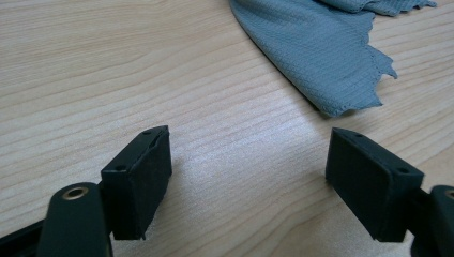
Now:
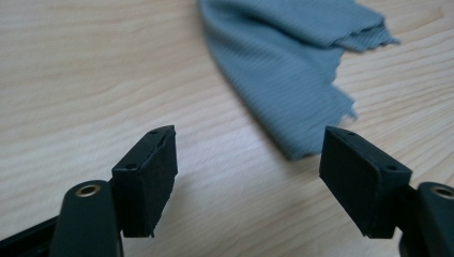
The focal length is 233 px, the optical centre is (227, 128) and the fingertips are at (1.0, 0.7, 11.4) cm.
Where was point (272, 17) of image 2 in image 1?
out of view
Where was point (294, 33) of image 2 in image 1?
out of view
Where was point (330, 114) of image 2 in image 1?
[368, 72]
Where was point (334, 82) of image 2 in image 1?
[369, 44]
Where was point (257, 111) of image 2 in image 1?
[291, 74]
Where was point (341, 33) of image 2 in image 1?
out of view
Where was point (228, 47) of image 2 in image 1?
[257, 14]
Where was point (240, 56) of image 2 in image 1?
[270, 21]
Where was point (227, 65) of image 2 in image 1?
[257, 32]
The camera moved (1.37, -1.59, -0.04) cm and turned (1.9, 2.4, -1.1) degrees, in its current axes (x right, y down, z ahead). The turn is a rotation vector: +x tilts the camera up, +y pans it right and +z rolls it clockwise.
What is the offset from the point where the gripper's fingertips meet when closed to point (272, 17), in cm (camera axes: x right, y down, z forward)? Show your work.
In image 1: out of view, so can't triangulate
Estimated depth: about 16.1 cm
Right of the camera = (x - centre x) * depth / focal length = (272 - 227) * 16.1 / 233 = 3.1 cm
Down from the camera = (y - centre y) * depth / focal length = (17 - 128) * 16.1 / 233 = -7.7 cm
From the fingertips = (right, down, depth) - fingertips = (3.1, -7.7, 16.1) - (1.0, 0.7, 11.4) = (2.1, -8.4, 4.7) cm
If I closed now, would that point be between the fingertips? no
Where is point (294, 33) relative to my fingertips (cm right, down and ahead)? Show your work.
In image 1: out of view, so can't triangulate
Estimated depth: about 16.6 cm
Right of the camera = (x - centre x) * depth / focal length = (294 - 227) * 16.6 / 233 = 4.8 cm
Down from the camera = (y - centre y) * depth / focal length = (33 - 128) * 16.6 / 233 = -6.8 cm
From the fingertips = (right, down, depth) - fingertips = (4.8, -6.8, 16.6) - (1.0, 0.7, 11.4) = (3.8, -7.5, 5.2) cm
If I closed now, would that point be between the fingertips? no
